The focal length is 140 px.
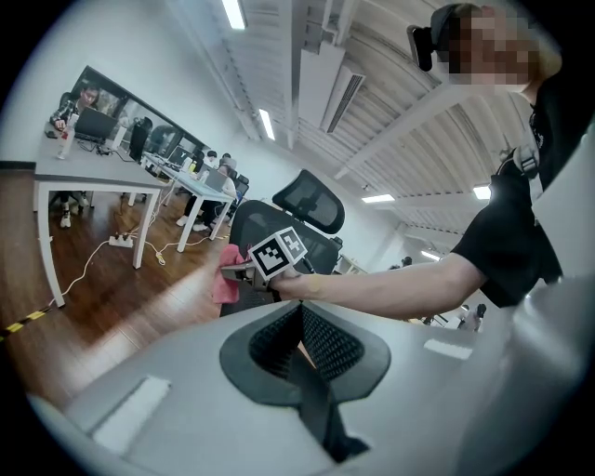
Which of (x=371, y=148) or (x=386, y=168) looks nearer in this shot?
(x=371, y=148)

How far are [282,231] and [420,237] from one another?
16.995 feet

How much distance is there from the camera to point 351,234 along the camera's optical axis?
14.506 feet

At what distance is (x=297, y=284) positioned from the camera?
0.25 metres

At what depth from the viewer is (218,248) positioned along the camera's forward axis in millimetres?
1928

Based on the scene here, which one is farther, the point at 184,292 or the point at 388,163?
the point at 388,163

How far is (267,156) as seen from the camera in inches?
162.39

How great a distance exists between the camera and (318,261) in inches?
22.99

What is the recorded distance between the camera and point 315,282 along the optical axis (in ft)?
0.80

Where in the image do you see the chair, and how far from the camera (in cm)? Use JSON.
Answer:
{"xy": [244, 218], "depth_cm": 36.7}

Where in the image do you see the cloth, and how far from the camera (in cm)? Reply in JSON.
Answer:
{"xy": [225, 284], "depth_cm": 30.9}

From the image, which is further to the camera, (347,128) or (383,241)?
(383,241)

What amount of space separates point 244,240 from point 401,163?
3104 millimetres

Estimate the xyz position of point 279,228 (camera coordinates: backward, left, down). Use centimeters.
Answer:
(-44.9, 6.6, -2.2)

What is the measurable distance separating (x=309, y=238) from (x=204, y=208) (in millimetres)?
1987

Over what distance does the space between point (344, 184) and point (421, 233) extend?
117.77 inches

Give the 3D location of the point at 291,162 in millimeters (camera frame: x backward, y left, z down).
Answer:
(-4175, 269, -2312)

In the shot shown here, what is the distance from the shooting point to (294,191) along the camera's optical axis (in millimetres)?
448

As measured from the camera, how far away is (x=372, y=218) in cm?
436.3
